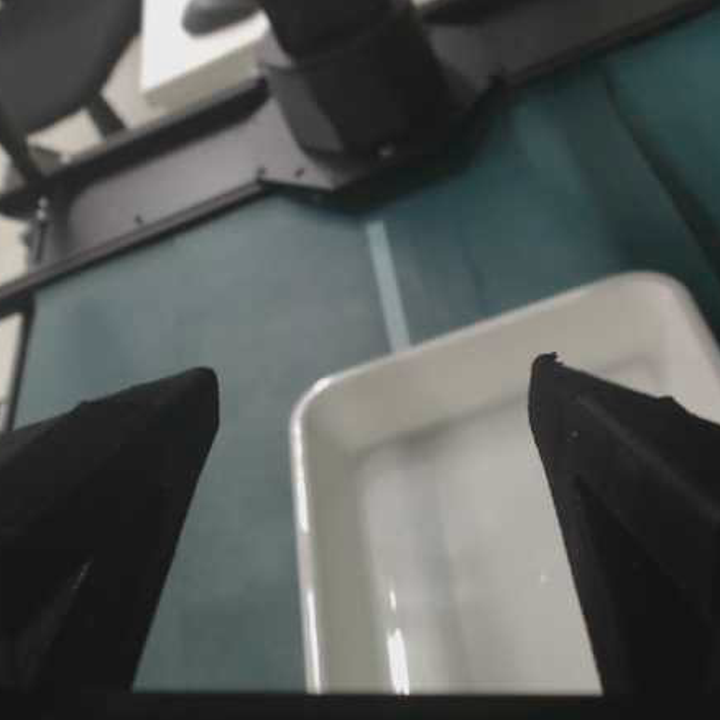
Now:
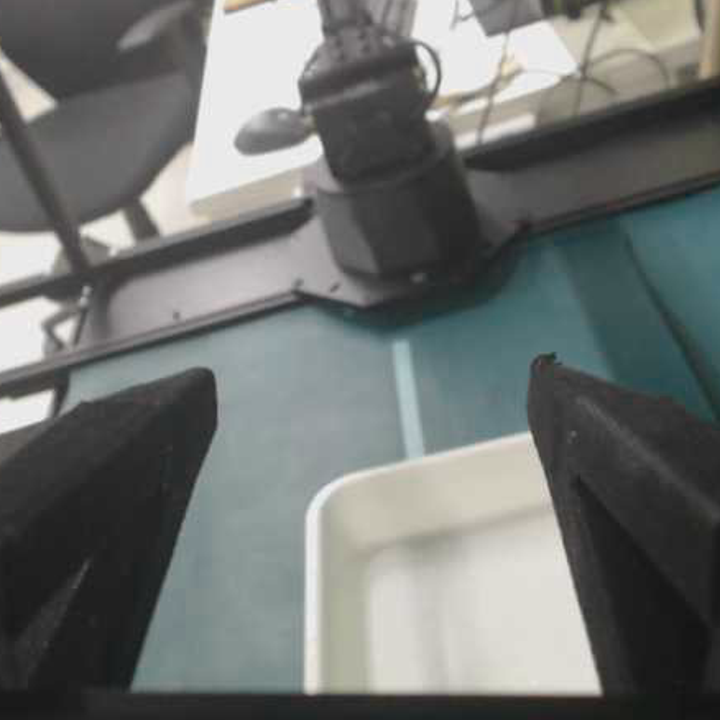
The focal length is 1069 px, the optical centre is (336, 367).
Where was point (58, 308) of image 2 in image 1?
[18, 223]
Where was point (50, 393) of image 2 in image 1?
[16, 318]
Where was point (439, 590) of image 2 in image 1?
[438, 490]
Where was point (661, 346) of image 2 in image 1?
[653, 198]
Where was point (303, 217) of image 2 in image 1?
[259, 99]
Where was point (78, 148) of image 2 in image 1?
[28, 48]
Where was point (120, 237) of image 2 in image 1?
[83, 137]
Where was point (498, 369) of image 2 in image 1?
[481, 242]
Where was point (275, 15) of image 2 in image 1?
out of view
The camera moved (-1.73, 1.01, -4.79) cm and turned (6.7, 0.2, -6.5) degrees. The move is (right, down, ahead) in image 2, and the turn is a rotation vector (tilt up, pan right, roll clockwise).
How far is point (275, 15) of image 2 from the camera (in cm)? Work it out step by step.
Same point in image 1: out of view, so can't triangulate
Depth by eye ≈ 172.9 cm
